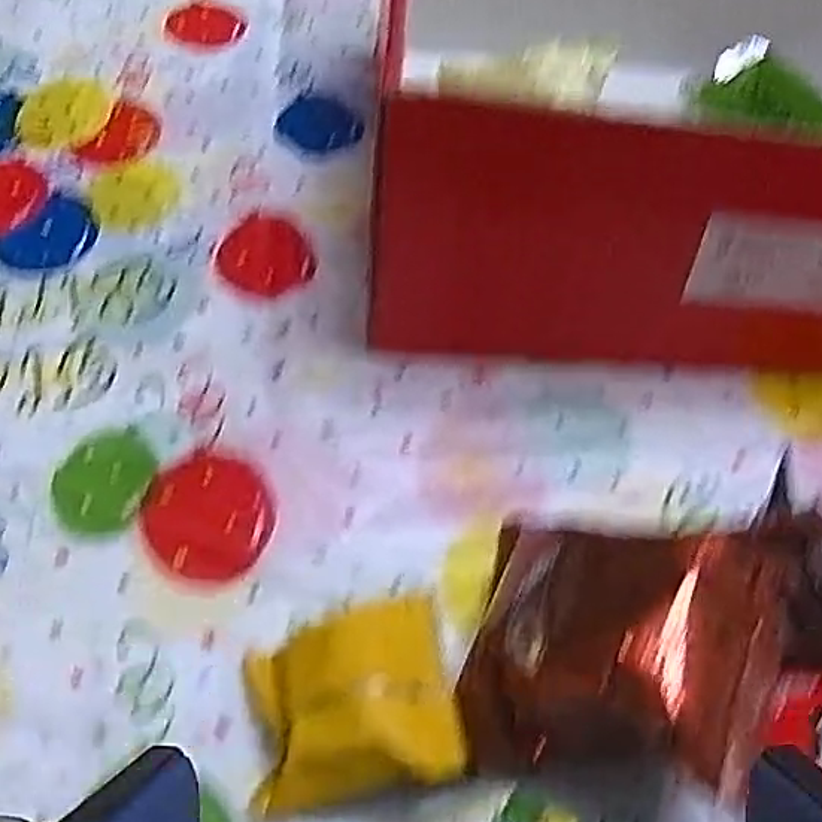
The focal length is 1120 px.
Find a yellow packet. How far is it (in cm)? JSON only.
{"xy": [354, 722], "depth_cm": 26.8}
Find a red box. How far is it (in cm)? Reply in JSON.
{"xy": [764, 267], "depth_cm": 34.7}
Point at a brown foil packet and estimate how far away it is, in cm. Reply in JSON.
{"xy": [630, 663], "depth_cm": 25.3}
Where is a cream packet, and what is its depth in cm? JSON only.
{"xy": [533, 69], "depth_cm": 38.5}
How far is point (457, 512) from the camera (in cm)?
34.4
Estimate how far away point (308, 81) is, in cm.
48.0
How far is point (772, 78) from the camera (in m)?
0.460
